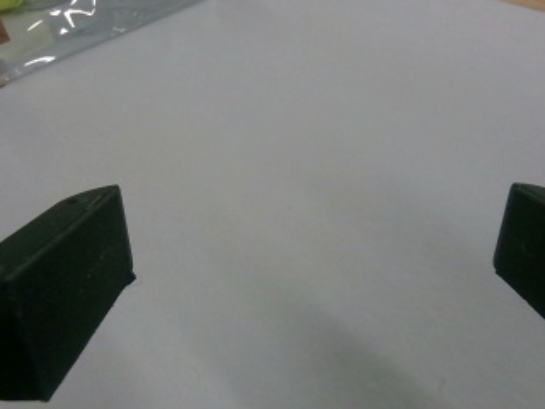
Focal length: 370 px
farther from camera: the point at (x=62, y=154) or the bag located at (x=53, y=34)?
bag located at (x=53, y=34)
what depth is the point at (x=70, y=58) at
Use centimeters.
30.7
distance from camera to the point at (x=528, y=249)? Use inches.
3.1
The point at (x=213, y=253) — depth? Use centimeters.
17.9
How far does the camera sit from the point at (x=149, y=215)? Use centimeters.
19.6
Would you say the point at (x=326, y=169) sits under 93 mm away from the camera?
No
